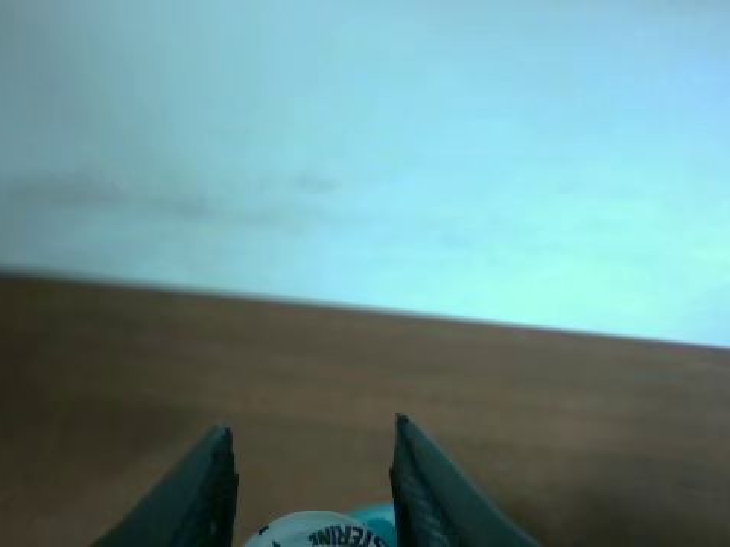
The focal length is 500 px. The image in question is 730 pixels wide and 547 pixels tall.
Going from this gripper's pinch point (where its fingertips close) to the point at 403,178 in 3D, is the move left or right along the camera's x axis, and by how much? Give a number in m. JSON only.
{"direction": "right", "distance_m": 0.044}

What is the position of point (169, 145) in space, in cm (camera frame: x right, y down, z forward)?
(-18.0, -11.8, 43.8)

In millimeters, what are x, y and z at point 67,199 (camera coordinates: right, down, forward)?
(-310, -77, 486)

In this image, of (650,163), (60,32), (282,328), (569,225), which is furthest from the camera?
(282,328)

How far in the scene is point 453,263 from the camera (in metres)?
0.532

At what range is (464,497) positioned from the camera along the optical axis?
0.066 m

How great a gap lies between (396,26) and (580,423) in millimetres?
414

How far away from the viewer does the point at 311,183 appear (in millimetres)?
464

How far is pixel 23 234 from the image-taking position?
524 mm

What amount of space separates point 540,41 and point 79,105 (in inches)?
15.03

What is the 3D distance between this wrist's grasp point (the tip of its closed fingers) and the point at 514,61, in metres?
0.366

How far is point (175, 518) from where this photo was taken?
2.30 inches

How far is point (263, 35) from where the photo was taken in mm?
370

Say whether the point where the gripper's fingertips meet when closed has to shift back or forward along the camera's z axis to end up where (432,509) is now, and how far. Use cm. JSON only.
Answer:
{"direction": "back", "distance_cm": 2.8}

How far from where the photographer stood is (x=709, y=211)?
0.473m

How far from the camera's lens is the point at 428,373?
536mm

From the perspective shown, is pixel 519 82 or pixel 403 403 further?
pixel 403 403

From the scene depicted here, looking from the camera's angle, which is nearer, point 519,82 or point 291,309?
point 519,82

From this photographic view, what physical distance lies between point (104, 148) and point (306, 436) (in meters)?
0.334

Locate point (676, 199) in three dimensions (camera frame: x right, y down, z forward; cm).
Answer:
(27.6, -6.6, 46.5)

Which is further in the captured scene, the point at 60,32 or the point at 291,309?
the point at 291,309

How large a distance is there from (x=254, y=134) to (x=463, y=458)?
0.355 metres

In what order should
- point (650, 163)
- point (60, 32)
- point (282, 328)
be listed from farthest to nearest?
point (282, 328), point (650, 163), point (60, 32)

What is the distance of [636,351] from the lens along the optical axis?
0.593 meters

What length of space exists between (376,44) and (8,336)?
48.0 centimetres

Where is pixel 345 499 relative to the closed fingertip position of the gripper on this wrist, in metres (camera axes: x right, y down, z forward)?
(-0.008, 0.164, 0.337)

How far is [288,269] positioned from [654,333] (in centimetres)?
42.9
